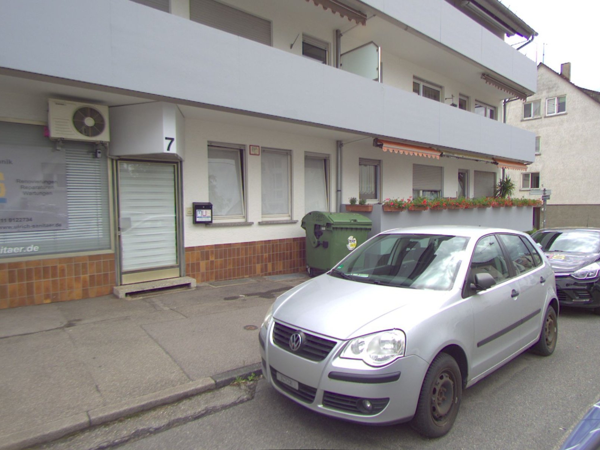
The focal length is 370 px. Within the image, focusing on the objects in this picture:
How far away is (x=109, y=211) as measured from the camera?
6248 mm

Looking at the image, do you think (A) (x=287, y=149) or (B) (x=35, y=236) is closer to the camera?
(B) (x=35, y=236)

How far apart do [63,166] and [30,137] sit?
0.57 metres

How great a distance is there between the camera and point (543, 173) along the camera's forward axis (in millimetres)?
27894

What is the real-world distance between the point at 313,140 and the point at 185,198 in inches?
139

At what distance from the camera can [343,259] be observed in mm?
4119

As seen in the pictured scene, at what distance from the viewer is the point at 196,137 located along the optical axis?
7.19 metres

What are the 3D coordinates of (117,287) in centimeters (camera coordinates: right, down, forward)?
(-304, 99, 629)

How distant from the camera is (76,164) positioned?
19.7 feet

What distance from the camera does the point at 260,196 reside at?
321 inches

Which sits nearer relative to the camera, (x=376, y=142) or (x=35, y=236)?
(x=35, y=236)

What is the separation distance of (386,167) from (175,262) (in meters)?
6.63

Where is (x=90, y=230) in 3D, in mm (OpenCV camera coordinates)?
(-3398, 85, 6119)

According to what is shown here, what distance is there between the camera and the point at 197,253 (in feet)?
23.8

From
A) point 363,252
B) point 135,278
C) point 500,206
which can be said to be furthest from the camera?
point 500,206

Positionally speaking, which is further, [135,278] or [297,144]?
[297,144]

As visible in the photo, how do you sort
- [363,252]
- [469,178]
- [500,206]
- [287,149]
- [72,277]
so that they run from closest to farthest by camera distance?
[363,252] → [72,277] → [287,149] → [500,206] → [469,178]

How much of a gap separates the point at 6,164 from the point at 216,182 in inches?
133

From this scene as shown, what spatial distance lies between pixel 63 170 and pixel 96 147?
0.58 metres

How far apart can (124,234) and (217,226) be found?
67.4 inches

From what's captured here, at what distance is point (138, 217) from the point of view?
21.8ft

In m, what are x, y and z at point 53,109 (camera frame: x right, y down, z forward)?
(-3.51, -1.58, 5.36)

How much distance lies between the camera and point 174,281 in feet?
21.7
